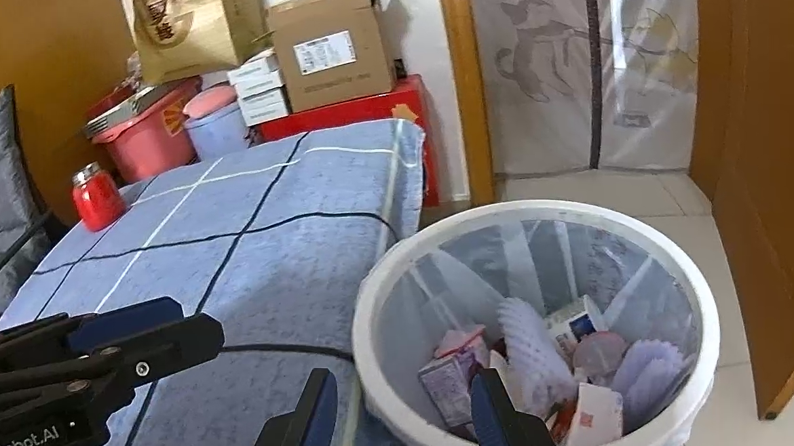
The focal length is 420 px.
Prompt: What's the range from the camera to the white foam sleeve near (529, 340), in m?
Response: 0.288 m

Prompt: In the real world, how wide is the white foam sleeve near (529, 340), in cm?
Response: 3.9 cm

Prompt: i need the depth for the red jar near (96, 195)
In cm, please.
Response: 53.7 cm

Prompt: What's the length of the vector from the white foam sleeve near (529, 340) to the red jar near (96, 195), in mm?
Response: 663 mm

